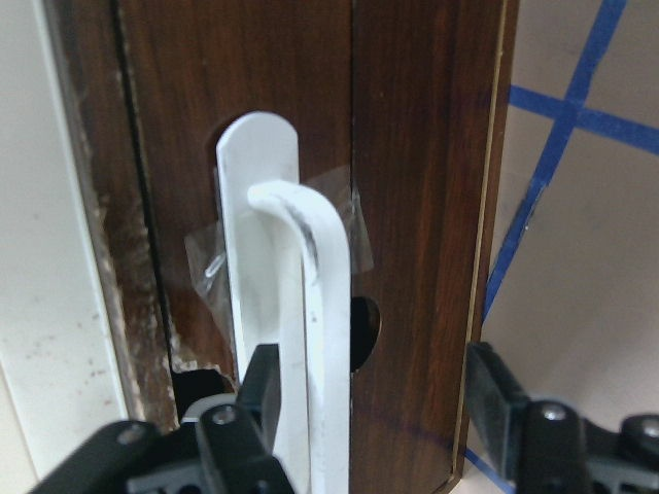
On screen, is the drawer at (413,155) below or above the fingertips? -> In the photo, the drawer at (413,155) is above the fingertips.
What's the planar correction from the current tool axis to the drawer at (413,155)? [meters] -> Go 0.020 meters right and 0.066 meters up.
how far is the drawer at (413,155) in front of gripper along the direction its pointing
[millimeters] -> 62 millimeters or so.
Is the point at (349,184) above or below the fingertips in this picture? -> The point at (349,184) appears above the fingertips in the picture.
